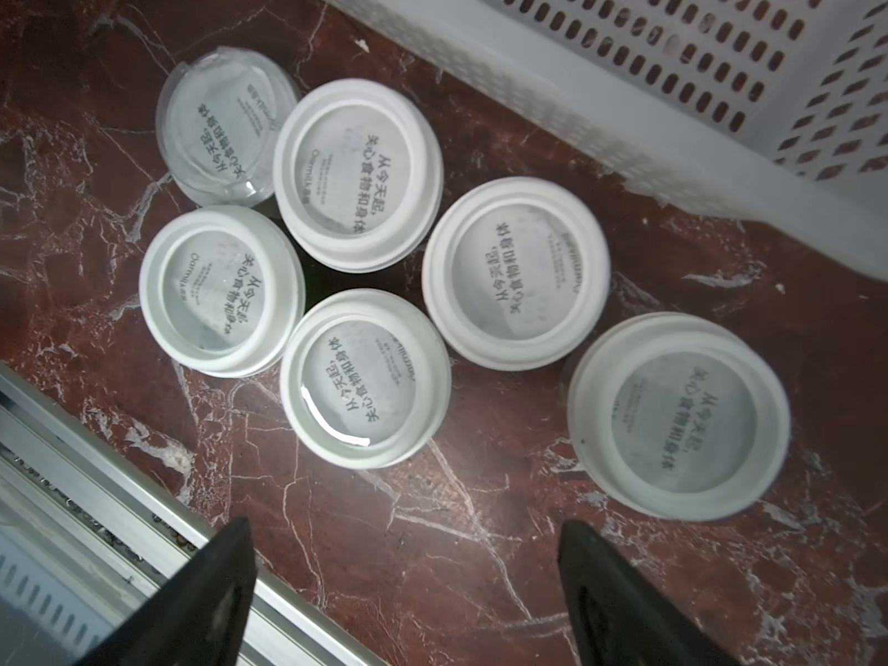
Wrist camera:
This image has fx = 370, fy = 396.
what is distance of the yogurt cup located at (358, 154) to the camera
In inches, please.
6.2 in.
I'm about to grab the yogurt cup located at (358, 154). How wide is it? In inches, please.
2.7 in.
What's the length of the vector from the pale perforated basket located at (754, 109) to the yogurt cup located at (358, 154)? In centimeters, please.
20.4 cm.
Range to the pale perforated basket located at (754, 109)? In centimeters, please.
19.0 cm.
